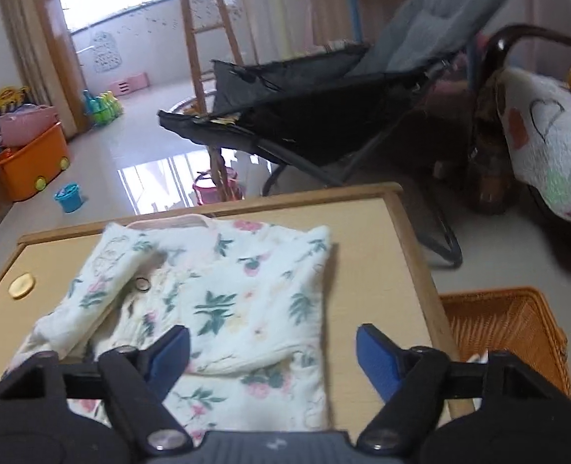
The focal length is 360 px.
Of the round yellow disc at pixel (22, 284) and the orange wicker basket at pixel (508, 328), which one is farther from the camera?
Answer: It's the orange wicker basket.
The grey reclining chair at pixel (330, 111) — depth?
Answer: Roughly 0.67 m.
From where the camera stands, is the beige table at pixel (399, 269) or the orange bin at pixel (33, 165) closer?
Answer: The beige table sits closer.
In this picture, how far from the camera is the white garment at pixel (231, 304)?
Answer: Maybe 0.27 m.
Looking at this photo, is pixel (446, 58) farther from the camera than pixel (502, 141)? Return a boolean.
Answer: False
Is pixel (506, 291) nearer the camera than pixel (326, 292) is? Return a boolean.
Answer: False
